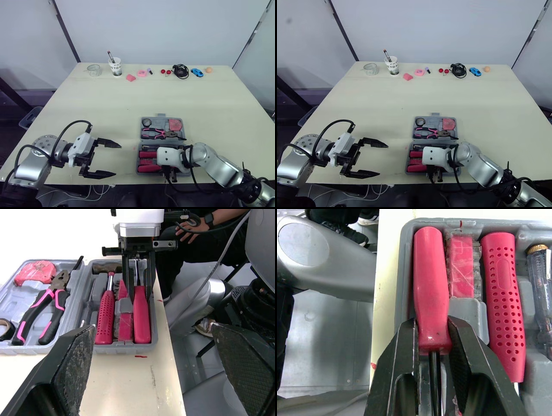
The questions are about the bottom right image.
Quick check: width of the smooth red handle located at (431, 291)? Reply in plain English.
Measured across, the smooth red handle located at (431, 291) comes to 2.0 cm.

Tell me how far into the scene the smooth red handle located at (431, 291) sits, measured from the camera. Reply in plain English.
The photo places the smooth red handle located at (431, 291) at a depth of 9.3 cm.

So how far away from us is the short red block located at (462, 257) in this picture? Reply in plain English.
The short red block located at (462, 257) appears at a camera distance of 11.3 cm.

